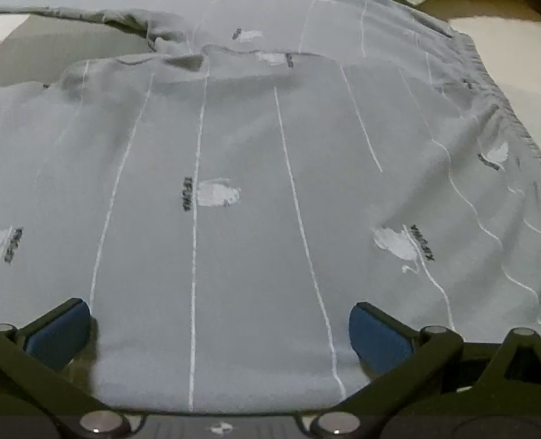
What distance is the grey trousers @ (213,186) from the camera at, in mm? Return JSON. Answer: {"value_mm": 190}
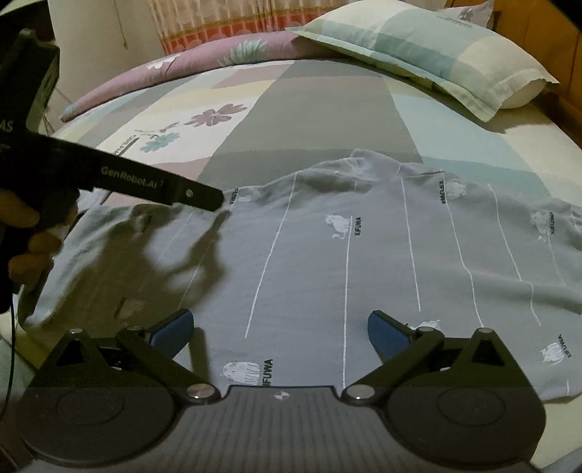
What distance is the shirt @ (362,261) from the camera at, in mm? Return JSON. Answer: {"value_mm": 175}
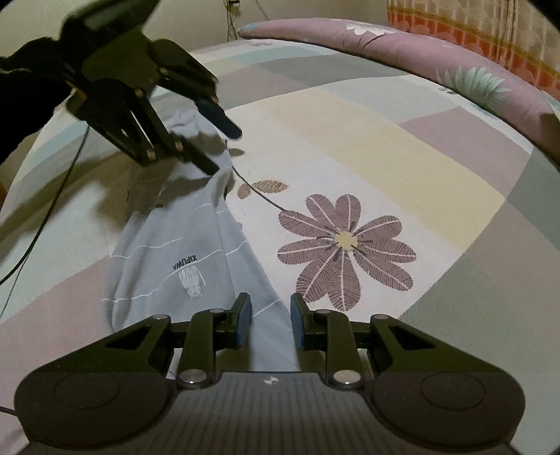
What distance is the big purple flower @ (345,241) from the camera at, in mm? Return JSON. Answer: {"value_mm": 188}
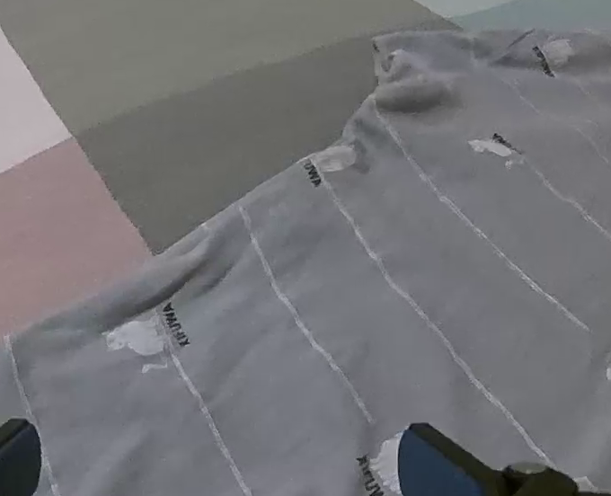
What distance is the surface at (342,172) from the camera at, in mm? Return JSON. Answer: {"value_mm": 283}
